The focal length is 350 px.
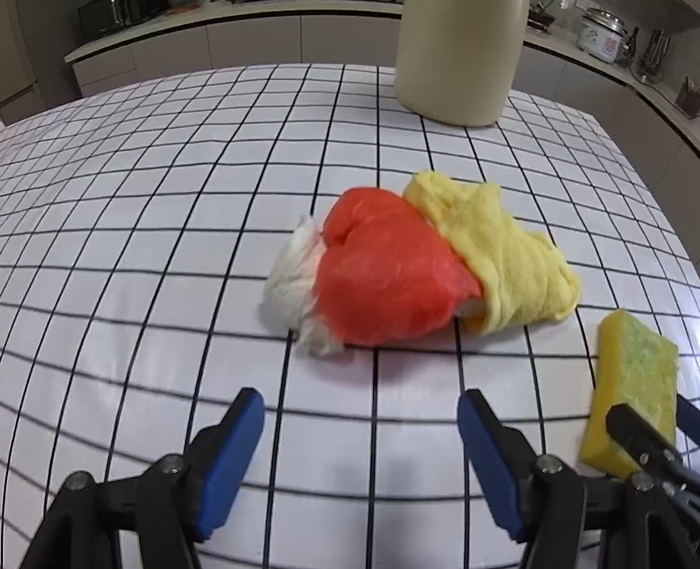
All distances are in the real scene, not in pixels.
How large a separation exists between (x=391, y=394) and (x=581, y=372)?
121 mm

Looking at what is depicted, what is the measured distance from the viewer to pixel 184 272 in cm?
20.6

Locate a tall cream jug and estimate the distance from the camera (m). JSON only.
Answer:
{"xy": [464, 17], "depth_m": 0.233}

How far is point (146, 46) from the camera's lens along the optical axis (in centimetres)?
119.3

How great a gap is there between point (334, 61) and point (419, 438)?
1.597 m

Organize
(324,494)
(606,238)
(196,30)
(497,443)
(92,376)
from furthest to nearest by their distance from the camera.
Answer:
(196,30) > (606,238) > (92,376) > (324,494) > (497,443)

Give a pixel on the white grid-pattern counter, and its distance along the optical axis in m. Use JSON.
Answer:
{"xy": [110, 257], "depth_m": 0.212}

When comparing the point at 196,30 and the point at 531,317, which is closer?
the point at 531,317

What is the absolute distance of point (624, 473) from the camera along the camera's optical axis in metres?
0.126

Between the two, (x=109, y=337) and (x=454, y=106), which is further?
(x=454, y=106)

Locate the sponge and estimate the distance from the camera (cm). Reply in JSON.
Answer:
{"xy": [632, 378], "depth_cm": 14.7}

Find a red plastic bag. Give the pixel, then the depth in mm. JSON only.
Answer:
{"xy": [396, 274], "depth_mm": 142}

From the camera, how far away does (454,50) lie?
0.263m

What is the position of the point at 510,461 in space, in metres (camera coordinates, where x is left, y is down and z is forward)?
(-0.040, 0.044, 0.072)

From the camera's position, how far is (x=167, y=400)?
158 millimetres

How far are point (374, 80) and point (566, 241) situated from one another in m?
0.307

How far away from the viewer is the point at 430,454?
0.490ft

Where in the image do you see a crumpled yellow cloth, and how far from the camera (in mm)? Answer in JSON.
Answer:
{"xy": [504, 257], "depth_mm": 163}

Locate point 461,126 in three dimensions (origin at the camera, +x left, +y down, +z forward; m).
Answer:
(-0.116, -0.168, 0.329)

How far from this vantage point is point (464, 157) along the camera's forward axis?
29.4 cm

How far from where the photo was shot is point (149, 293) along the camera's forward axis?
0.642 feet

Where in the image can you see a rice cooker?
(601,34)

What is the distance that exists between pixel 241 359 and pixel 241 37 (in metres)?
1.618
